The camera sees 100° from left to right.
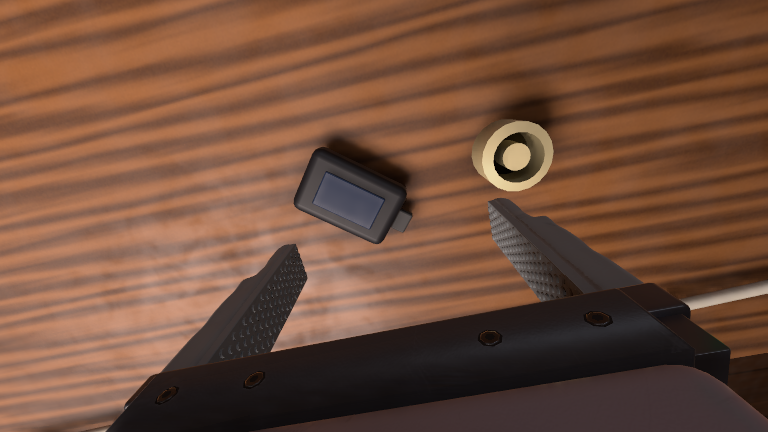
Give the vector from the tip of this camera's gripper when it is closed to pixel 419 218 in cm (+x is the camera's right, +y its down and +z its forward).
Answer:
(2.9, -1.2, 12.6)

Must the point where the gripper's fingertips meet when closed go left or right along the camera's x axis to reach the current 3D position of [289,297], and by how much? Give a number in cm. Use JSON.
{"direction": "left", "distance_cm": 5.3}

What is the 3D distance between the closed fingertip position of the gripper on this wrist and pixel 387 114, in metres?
0.141

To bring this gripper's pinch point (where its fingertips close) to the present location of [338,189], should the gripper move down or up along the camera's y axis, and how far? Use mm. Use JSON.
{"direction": "up", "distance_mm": 37}

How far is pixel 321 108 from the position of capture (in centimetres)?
28.0

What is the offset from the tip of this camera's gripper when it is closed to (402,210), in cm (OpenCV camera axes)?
(1.1, -2.0, 10.8)

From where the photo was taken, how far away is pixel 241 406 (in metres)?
0.063

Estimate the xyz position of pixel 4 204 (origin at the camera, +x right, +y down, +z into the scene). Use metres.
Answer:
(-0.371, -0.011, 0.314)

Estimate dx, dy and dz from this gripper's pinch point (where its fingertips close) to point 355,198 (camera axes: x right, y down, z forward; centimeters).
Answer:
(-3.0, -3.0, 9.0)

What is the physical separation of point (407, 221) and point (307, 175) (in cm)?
9.8

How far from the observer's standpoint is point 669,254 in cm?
31.8

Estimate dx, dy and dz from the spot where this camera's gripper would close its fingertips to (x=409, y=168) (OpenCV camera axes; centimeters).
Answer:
(1.8, -5.8, 11.0)

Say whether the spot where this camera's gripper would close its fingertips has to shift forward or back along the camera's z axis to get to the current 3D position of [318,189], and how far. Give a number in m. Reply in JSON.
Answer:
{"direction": "forward", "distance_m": 0.089}

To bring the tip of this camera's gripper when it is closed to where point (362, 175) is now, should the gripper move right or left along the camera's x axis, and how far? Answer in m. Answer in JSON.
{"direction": "left", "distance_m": 0.024}

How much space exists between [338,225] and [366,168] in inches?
2.23

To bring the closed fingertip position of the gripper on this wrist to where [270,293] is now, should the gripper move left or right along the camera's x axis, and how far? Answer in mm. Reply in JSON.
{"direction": "left", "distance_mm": 57}

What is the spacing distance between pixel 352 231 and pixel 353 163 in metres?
0.061

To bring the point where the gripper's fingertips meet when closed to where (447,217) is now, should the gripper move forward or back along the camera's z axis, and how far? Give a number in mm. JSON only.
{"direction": "forward", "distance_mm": 125}

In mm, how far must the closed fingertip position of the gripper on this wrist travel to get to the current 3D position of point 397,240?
134

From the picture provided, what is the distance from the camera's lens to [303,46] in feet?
0.867
